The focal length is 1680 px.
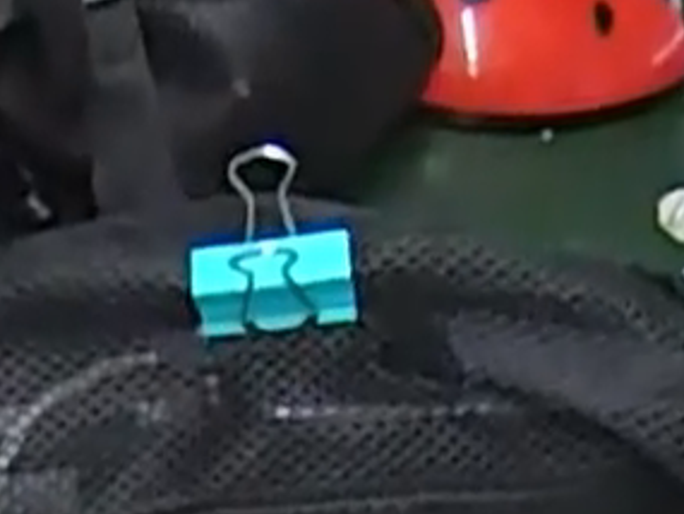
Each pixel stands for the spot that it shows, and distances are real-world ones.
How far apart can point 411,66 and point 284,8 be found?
56 millimetres

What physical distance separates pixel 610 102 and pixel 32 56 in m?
0.23

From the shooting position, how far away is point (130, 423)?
43.2 centimetres

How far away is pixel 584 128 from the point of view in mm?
641

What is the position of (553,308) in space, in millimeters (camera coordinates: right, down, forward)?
(53, 13, 427)

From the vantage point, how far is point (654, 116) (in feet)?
2.12

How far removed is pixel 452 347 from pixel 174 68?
6.30 inches

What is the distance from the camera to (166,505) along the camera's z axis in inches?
17.14

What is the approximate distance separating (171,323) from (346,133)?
0.16 m

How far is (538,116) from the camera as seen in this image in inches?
24.84

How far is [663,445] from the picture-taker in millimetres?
438

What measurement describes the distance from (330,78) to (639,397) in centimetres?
17.6

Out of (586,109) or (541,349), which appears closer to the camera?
(541,349)

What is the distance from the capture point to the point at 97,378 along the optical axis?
430 millimetres

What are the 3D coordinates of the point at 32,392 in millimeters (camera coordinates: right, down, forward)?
(-80, 35, 427)

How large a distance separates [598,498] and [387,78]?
0.617 ft

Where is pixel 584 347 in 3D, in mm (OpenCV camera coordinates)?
(61, 23, 429)

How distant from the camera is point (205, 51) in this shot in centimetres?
54.3

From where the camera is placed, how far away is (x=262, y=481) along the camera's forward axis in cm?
43.6

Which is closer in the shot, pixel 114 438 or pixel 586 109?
pixel 114 438
